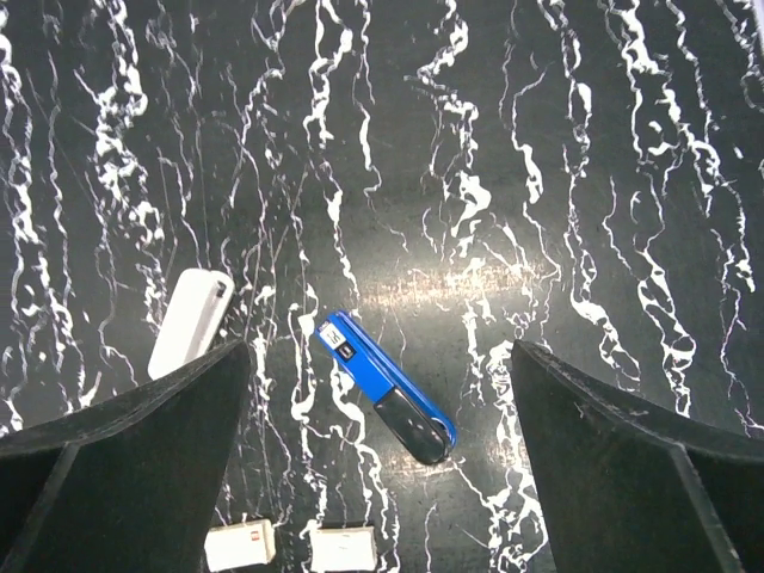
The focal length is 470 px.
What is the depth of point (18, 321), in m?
0.46
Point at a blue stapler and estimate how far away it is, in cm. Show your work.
Position in the image: (418, 423)
Opposite edges: (326, 321), (446, 455)
Span in pixels = √((446 − 326)² + (455 − 321)²) = 180 px
Actual span ≈ 14.1 cm
Depth = focal length × actual span ÷ span in pixels = 470 × 14.1 ÷ 180 = 36.8 cm
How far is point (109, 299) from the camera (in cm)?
45.2
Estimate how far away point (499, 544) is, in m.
0.39
